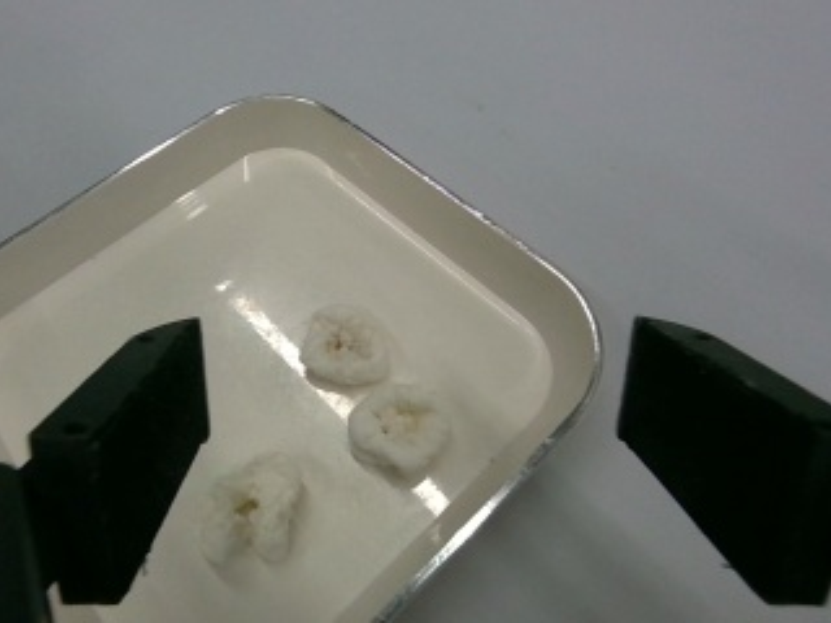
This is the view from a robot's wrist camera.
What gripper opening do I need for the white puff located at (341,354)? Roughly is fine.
About 2 centimeters
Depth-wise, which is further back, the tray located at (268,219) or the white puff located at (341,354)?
The tray
